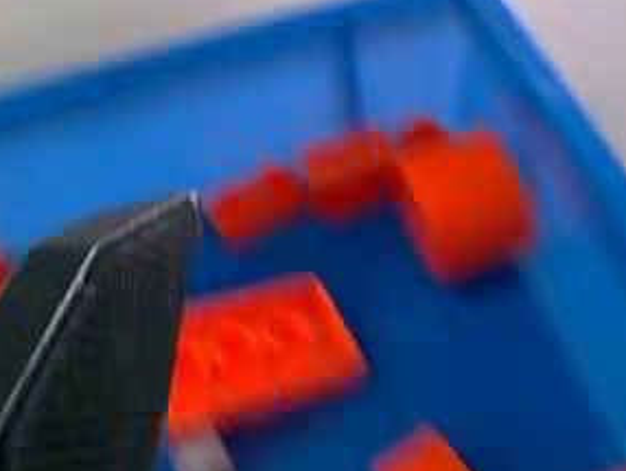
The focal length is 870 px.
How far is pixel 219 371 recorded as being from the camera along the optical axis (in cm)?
23.2

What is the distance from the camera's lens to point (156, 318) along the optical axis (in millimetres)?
88

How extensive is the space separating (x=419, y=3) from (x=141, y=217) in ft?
0.64

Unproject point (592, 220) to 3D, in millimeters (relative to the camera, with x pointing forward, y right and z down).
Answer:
(235, 77, -4)

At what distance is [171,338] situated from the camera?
93mm

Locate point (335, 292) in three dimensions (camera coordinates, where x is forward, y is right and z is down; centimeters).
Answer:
(24.6, 0.7, 1.6)

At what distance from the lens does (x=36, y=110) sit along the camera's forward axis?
0.25 metres

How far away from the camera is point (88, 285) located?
73mm

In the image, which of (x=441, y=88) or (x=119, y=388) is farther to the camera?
(x=441, y=88)

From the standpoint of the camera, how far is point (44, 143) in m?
0.26

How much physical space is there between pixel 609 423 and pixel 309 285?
8.6cm

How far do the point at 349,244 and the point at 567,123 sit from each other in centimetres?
7.2

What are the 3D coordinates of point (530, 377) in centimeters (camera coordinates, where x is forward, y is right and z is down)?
(22.3, 5.6, 3.6)

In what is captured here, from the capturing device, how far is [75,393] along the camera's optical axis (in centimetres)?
7.0

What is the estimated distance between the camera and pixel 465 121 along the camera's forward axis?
28.2cm

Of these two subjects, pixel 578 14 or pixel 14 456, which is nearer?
pixel 14 456

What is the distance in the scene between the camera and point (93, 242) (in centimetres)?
7.8

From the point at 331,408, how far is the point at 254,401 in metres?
0.02

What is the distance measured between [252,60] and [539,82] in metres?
0.09
